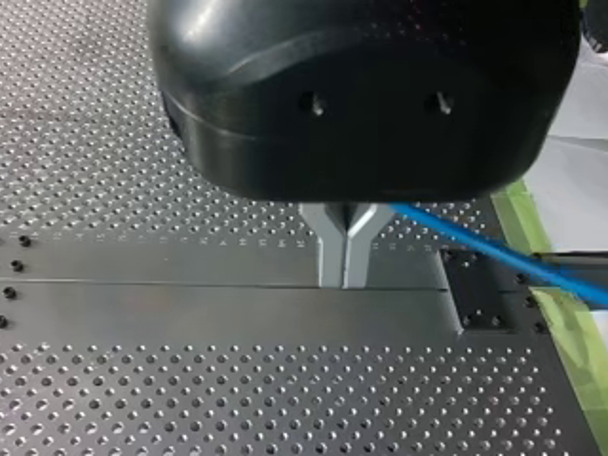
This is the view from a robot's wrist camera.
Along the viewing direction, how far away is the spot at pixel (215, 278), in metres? 0.557 m
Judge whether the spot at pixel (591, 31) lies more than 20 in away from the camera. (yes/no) Yes
